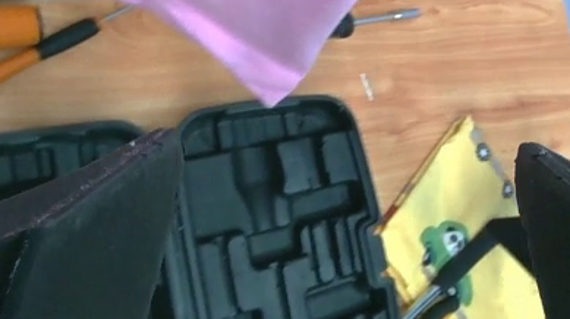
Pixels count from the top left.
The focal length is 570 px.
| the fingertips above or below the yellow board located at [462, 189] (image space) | above |
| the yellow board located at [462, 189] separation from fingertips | 43 centimeters |
